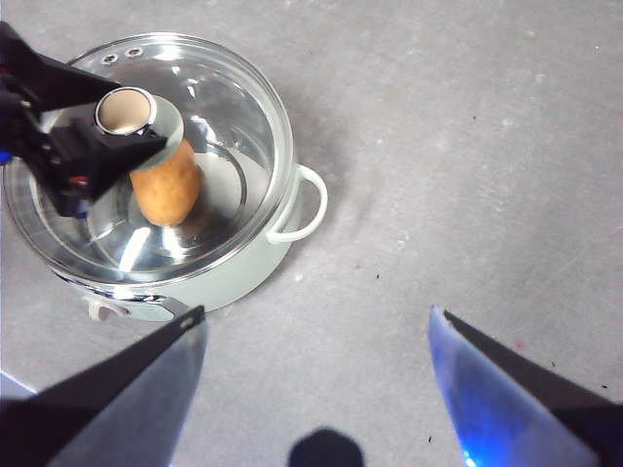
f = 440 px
**Question:** Along the direction of approach, how far does the potato at (166, 186) lie ahead of the tips, in inches? Number only.
**Answer:** 11

**Question:** Compared with the jaws, is the potato at (166, 186) on the left or the right?
**Answer:** left

